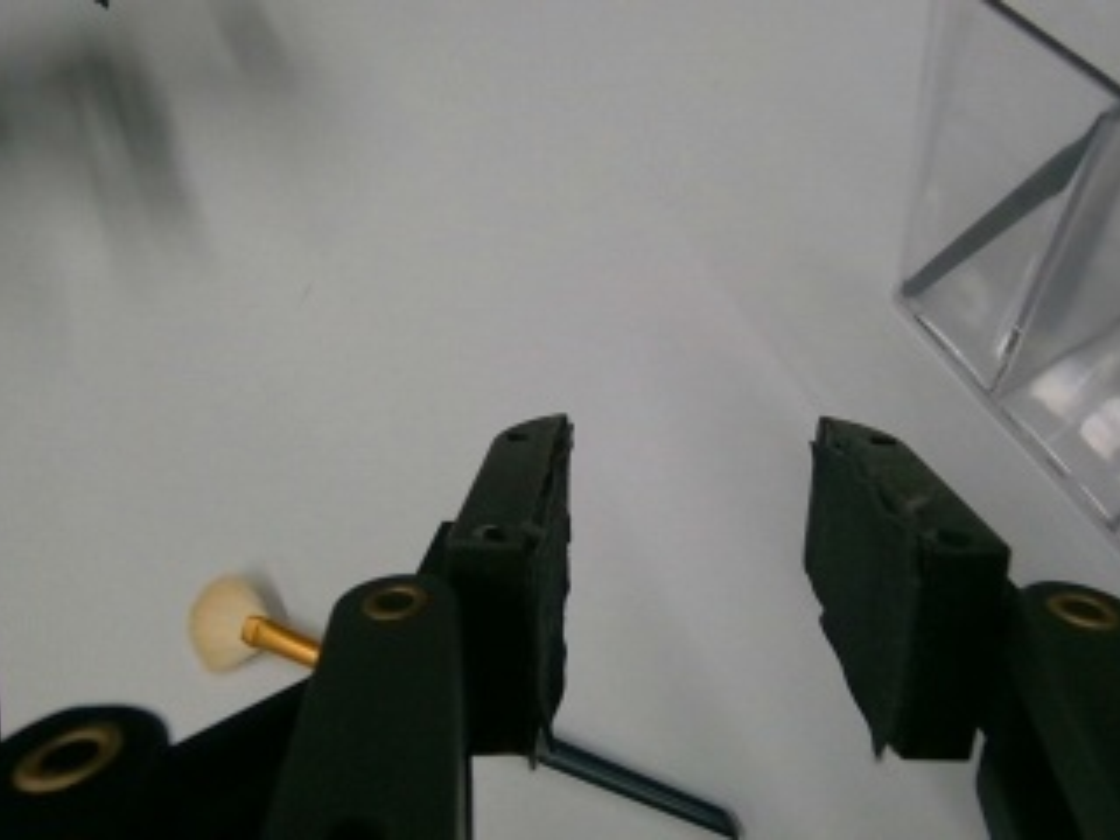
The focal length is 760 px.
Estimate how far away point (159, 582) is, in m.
0.23
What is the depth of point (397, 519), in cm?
22.3
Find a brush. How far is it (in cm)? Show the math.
Pixel: (236, 631)
Edges: (251, 581), (254, 655)
Size in the image = √((254 - 251)² + (655 - 581)²) = 74 px
Actual size ≈ 2.1 cm
Distance from the camera = focal length × actual size / size in the image = 760 × 2.1 / 74 = 21.6 cm
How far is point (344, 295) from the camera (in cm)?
26.7
